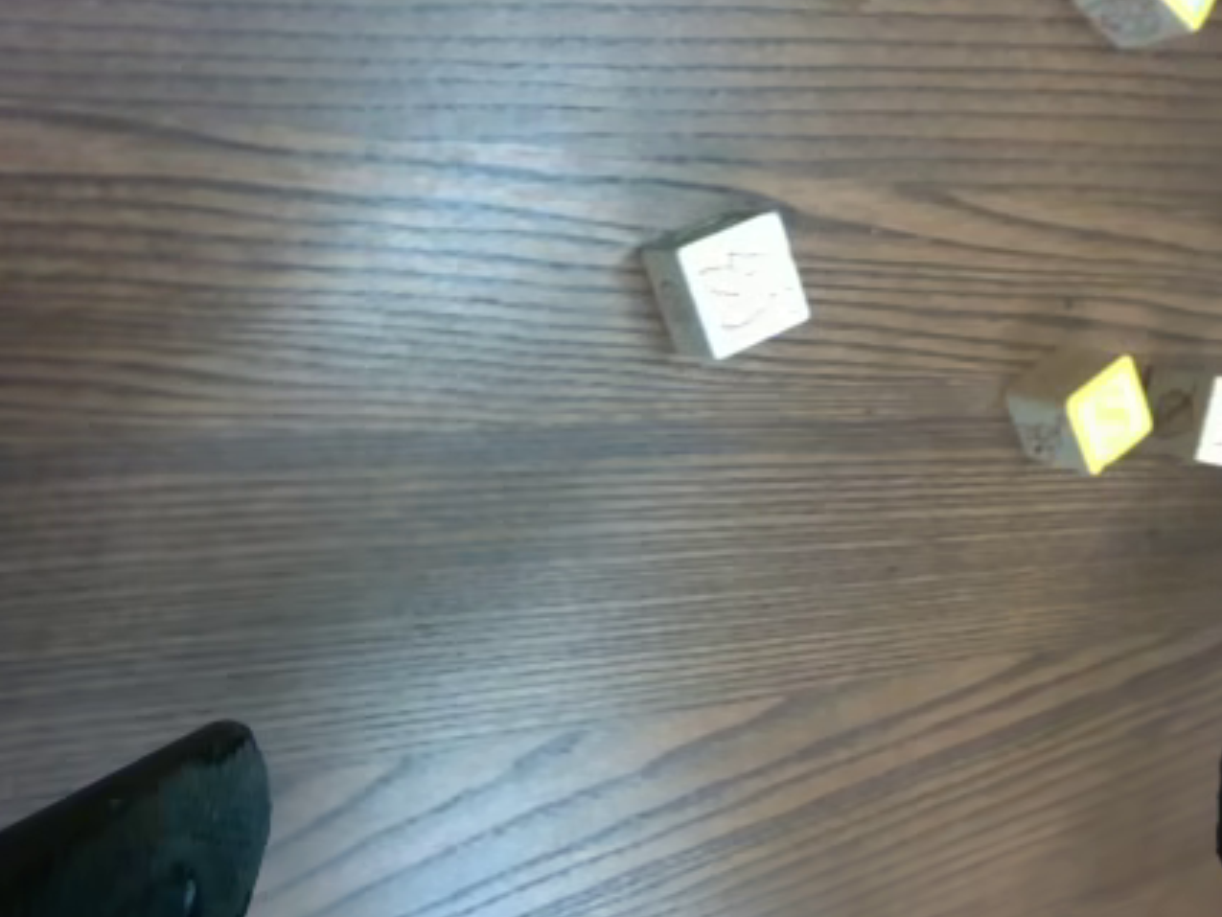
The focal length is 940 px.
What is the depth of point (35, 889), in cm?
6.5
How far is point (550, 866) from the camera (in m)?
0.282
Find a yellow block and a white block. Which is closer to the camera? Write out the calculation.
Yellow block: pixel (1108, 409), depth ~ 30.0 cm
White block: pixel (723, 268), depth ~ 23.6 cm
Compare the depths: 23.6 < 30.0
Closer: white block
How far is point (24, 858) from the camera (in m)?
0.065
